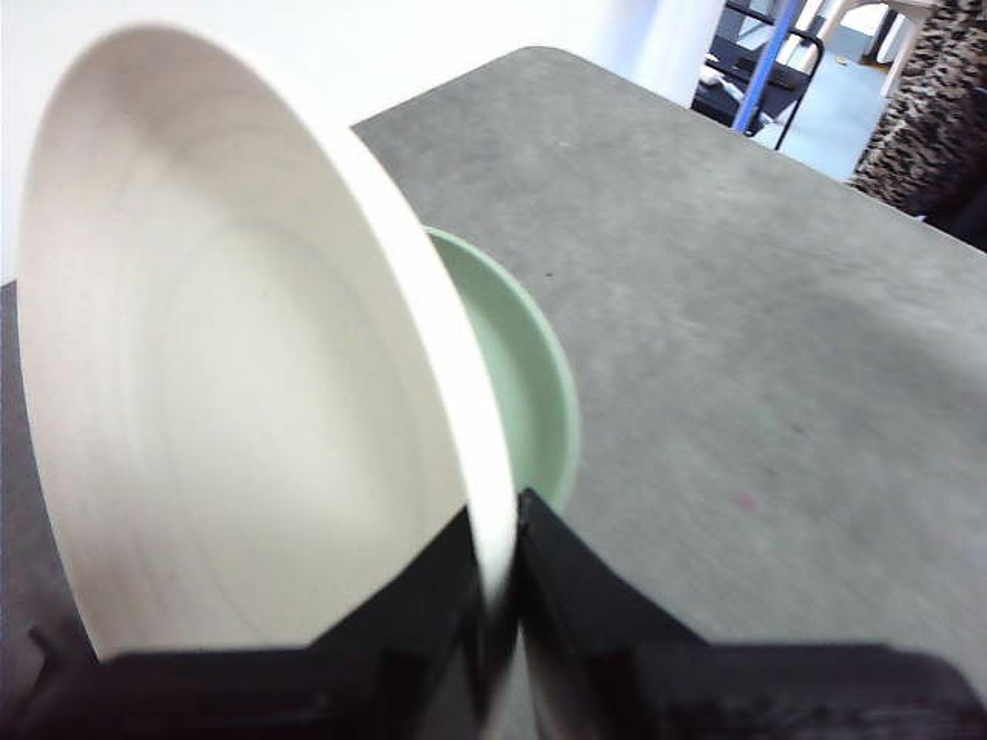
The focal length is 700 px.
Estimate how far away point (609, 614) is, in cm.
8.5
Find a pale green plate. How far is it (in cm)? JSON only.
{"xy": [525, 395], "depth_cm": 36.4}
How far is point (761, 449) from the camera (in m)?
0.526
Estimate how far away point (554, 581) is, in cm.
9.3
